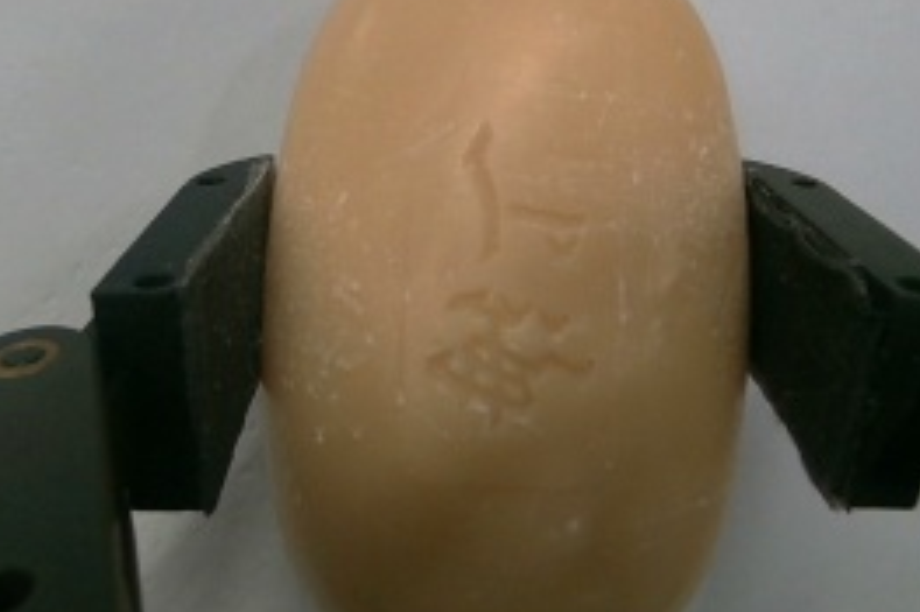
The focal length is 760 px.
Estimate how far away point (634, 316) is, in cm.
8.0
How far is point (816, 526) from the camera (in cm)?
11.0
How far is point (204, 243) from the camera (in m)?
0.078
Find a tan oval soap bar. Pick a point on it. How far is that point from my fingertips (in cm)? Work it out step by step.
Where the fingertips would meet: pixel (485, 198), depth ≈ 10.8 cm
Tan oval soap bar: pixel (505, 260), depth ≈ 7.8 cm
Ahead = object depth - fingertip depth = 7.8 - 10.8 = -3.0 cm
Right of the fingertips ≈ 0.1 cm
Down from the fingertips ≈ 0.8 cm
Distance = √(ahead² + right² + down²) = √((-3.0)² + 0.1² + 0.8²) = 3.1 cm
